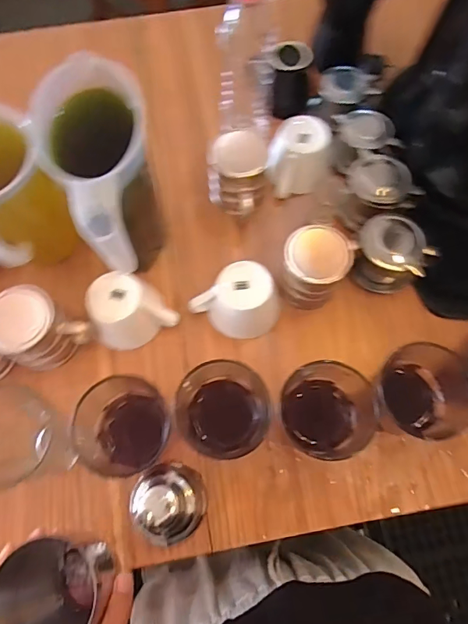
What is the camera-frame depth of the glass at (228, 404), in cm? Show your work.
Edge pixels: (222, 359), (222, 460)
Real span across the view ≈ 10.8 cm
Apparent span = 460 − 359 = 101 px
Focal length ≈ 440 px
Distance = focal length × real span / apparent span = 440 × 10.8 / 101 = 47.0 cm
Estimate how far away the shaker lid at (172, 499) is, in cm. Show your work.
Edge pixels: (169, 462), (168, 546)
Real span across the view ≈ 8.8 cm
Apparent span = √((169 − 168)² + (546 − 462)²) = 84 px
Distance = focal length × real span / apparent span = 440 × 8.8 / 84 = 46.1 cm
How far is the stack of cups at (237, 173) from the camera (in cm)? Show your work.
Edge pixels: (237, 129), (237, 217)
Real span across the view ≈ 11.1 cm
Apparent span = 217 − 129 = 88 px
Distance = focal length × real span / apparent span = 440 × 11.1 / 88 = 55.5 cm
